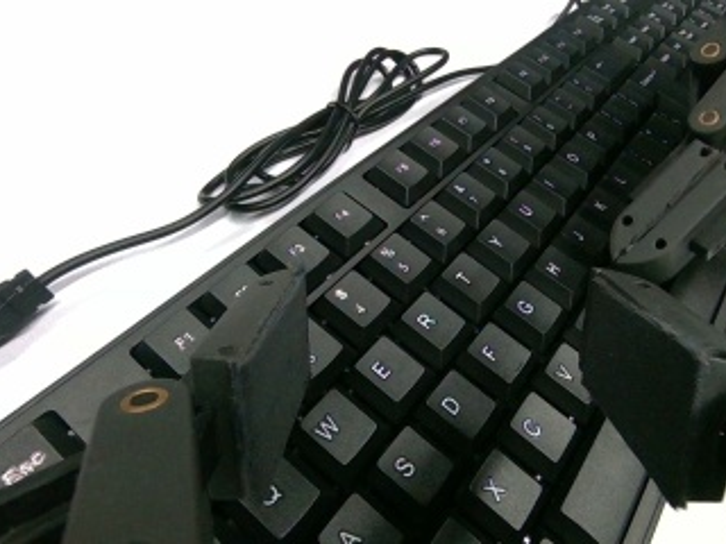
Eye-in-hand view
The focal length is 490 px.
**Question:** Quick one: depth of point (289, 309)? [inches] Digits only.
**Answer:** 3.4

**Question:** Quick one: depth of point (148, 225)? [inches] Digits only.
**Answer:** 6.6

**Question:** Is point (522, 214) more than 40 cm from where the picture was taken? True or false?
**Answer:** false

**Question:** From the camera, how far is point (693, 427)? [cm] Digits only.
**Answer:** 6.2

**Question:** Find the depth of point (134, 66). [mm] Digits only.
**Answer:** 212

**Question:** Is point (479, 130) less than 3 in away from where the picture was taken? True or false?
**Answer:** false

